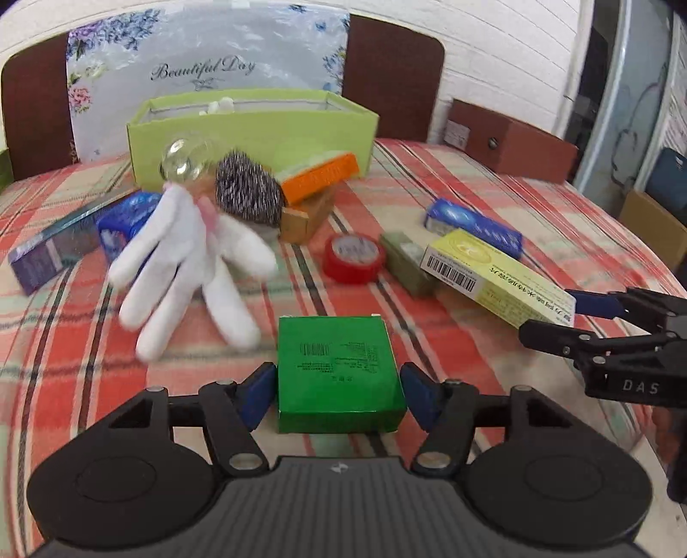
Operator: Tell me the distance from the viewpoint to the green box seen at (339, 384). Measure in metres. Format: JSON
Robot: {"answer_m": 0.13}
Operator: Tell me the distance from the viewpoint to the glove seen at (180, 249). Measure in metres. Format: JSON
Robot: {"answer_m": 0.17}
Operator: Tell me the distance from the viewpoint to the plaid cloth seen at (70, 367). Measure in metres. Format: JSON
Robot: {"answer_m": 0.14}
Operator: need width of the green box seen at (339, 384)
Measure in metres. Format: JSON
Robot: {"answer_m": 0.05}
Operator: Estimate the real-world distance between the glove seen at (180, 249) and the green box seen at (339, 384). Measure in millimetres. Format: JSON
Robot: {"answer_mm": 123}
